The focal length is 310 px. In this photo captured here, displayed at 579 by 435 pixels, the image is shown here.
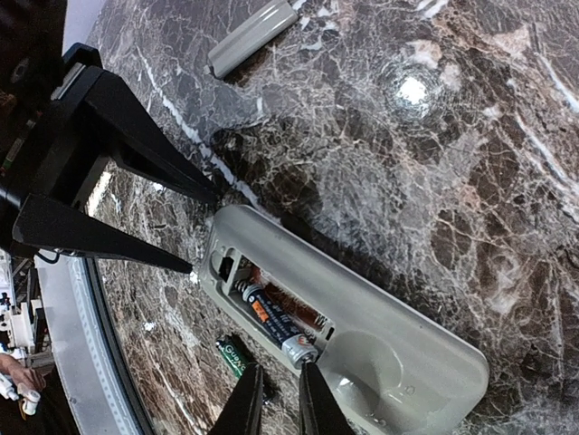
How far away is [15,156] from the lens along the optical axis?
3.58 inches

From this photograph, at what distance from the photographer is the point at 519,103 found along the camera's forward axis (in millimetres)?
78

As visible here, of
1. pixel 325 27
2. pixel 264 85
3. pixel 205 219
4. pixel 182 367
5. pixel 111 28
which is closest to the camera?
pixel 325 27

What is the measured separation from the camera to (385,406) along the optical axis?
0.276ft

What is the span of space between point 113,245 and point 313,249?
0.263 ft

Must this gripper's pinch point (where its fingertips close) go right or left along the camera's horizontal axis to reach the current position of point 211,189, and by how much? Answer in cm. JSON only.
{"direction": "left", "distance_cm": 3.2}

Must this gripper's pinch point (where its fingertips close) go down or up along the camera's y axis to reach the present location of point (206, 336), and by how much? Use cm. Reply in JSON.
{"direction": "down", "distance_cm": 2.0}

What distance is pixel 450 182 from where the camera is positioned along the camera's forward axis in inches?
3.74

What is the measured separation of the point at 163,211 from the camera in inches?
8.06

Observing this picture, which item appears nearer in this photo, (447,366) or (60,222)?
(447,366)

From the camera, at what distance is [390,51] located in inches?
4.20

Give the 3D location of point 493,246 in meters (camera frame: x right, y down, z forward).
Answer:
(0.070, 0.009, 0.086)

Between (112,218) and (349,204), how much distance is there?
0.782 ft

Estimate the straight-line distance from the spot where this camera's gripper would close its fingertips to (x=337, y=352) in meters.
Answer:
0.020

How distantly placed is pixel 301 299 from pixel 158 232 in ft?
0.454

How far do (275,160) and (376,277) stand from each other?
0.070 m

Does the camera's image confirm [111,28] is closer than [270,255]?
No

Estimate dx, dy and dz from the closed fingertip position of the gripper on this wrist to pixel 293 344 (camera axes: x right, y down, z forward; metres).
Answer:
(0.004, -0.008, 0.008)

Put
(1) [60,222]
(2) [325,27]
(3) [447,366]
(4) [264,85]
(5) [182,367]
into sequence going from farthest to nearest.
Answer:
(5) [182,367], (4) [264,85], (2) [325,27], (1) [60,222], (3) [447,366]

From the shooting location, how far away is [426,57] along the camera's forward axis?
0.098 meters

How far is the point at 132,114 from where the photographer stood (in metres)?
0.117

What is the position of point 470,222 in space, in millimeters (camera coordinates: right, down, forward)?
(64, 1, 91)

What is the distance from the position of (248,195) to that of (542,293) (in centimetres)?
13.3

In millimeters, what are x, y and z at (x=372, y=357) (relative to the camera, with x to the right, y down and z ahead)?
(29, 44, 89)

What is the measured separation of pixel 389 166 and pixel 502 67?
0.058 m

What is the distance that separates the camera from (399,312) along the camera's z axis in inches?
3.62

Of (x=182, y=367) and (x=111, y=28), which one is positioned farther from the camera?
(x=111, y=28)
